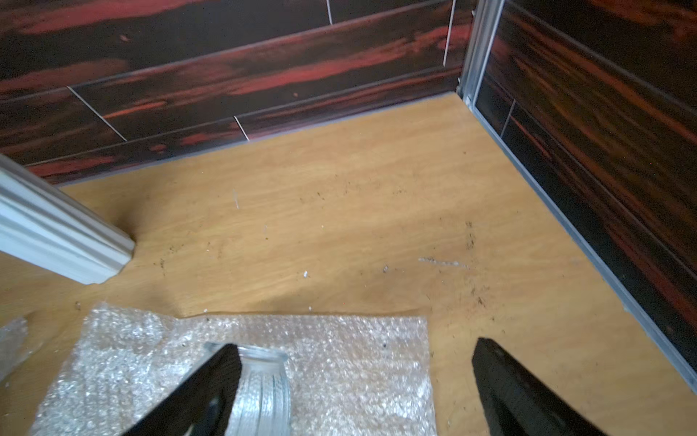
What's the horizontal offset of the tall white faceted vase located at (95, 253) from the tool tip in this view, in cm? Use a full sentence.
To be in line with the tall white faceted vase located at (95, 253), the fingertips should slide 36.3 cm to the left.

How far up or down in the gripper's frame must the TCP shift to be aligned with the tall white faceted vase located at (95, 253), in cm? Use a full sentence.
The up/down move of the end effector in its own frame that lines it up with the tall white faceted vase located at (95, 253) is 10.9 cm down.

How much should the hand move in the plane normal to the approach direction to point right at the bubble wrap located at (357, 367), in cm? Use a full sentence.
The in-plane displacement from the gripper axis to the bubble wrap located at (357, 367) amounts to 0.5 cm to the right and 17.1 cm down.

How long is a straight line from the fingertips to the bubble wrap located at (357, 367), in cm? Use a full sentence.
The gap from the gripper tips to the bubble wrap located at (357, 367) is around 20.3 cm.

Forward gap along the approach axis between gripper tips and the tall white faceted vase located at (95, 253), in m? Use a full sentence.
The axial distance from the jaws to the tall white faceted vase located at (95, 253) is 0.219 m.

